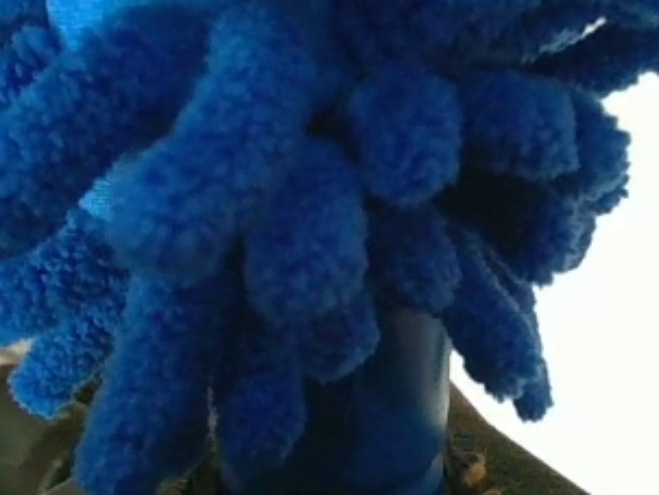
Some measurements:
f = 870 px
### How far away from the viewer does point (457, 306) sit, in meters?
Looks like 0.081 meters.

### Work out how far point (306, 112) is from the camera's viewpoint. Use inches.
2.7 inches or so.

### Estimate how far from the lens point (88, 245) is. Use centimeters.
Roughly 7.7 centimeters.

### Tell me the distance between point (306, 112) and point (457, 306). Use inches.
The distance is about 1.0 inches.

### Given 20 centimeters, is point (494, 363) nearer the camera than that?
yes

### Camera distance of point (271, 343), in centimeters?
7.3 centimeters.

